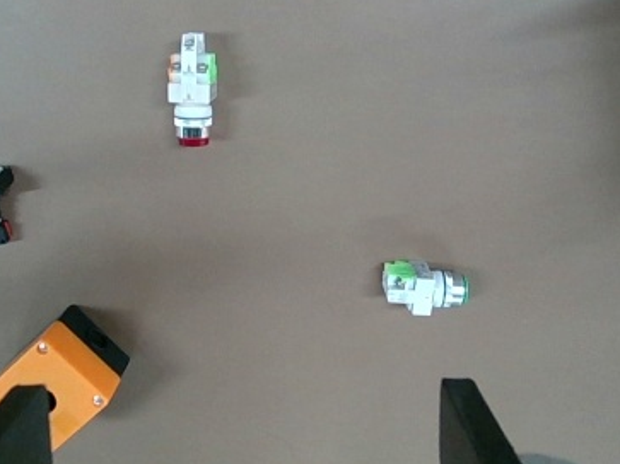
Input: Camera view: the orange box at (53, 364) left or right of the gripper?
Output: Looks like left.
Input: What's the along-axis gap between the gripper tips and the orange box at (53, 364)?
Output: Still 31.4 centimeters.
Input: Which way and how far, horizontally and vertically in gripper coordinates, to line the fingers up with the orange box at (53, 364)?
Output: Go 16.6 centimeters to the left and 12.7 centimeters down.
